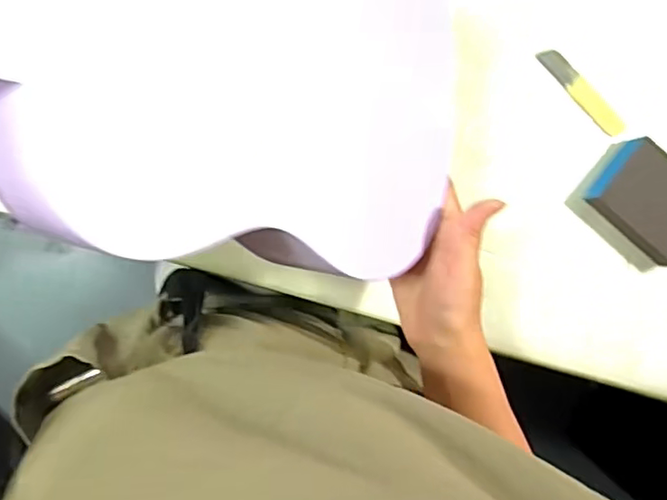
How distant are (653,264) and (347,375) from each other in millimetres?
341

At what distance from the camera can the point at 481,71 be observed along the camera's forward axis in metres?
0.484

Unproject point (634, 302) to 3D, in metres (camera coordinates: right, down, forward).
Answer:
(0.271, 0.048, 0.516)

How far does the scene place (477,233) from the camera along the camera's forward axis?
1.222ft

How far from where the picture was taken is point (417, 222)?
0.383 m

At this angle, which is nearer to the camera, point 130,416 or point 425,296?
point 130,416

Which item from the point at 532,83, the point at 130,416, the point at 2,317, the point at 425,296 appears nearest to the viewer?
the point at 130,416

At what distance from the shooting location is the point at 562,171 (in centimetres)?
50.0

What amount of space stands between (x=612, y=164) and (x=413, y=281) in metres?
0.218

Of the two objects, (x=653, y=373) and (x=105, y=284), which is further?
(x=105, y=284)

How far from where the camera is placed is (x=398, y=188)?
1.284 ft

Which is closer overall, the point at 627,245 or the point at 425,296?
the point at 425,296

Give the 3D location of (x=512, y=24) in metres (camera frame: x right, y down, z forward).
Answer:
(0.153, -0.192, 0.492)

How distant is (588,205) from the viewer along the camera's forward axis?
0.496m

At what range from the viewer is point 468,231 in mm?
371

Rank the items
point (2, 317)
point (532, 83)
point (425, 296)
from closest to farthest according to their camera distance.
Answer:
point (425, 296), point (532, 83), point (2, 317)

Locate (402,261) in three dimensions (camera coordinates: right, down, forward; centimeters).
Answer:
(4.6, 0.7, 37.9)

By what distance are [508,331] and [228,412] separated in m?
0.326

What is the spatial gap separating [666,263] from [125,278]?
1.003 meters

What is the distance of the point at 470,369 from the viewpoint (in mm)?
379

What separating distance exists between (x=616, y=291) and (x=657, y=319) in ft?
0.145

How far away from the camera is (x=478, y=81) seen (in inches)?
19.11

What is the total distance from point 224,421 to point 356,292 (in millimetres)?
255
